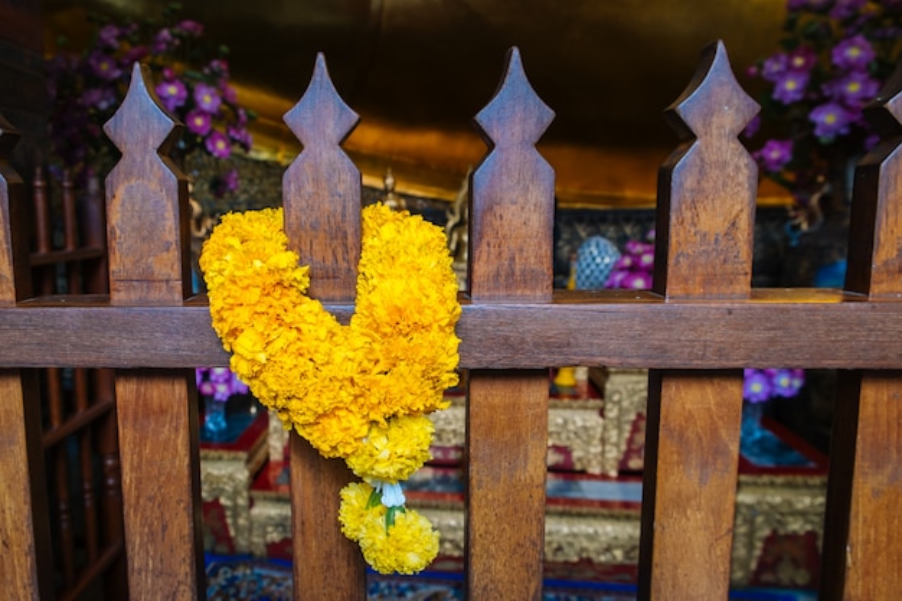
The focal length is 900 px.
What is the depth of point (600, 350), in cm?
75.6
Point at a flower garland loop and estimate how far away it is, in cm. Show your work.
Position in the image: (347, 362)
Edge pixels: (278, 209), (431, 561)
Span in the image = sqrt((431 - 278)^2 + (561 - 209)^2) = 384 px
True span ≈ 31.4 cm
Depth = focal length * true span / span in the image = 900 * 31.4 / 384 = 73.6 cm
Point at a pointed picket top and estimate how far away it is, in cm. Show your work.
Position in the image: (706, 189)
Edge pixels: (700, 296), (718, 42)
Span in the image = sqrt((718 - 700)^2 + (296 - 42)^2) = 255 px
True span ≈ 21.4 cm
Depth = focal length * true span / span in the image = 900 * 21.4 / 255 = 75.5 cm
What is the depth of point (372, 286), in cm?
74.4
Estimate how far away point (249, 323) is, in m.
0.730
